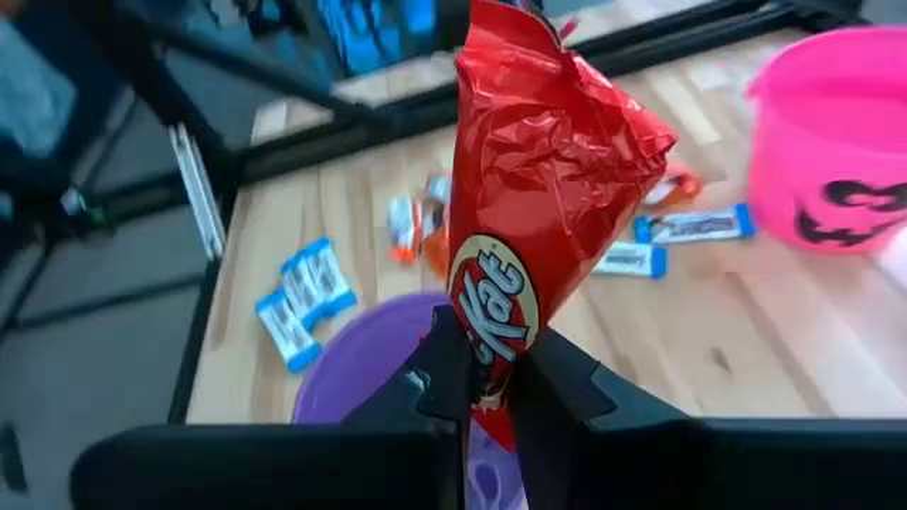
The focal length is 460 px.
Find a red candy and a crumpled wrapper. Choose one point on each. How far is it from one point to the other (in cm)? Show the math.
Red candy: at (488, 371), depth: about 8.9 cm
Crumpled wrapper: at (551, 142), depth: about 7.0 cm
Difference across the image: about 4.0 cm
Depth difference = 8.9 - 7.0 = 1.9 cm
Straight-line distance = sqrt(difference across the image^2 + depth difference^2) = sqrt(4.0^2 + 1.9^2) = 4.4 cm
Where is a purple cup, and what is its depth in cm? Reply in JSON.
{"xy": [372, 371], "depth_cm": 31.2}
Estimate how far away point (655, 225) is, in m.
0.409
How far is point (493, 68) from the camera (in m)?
0.080
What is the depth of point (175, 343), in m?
0.484
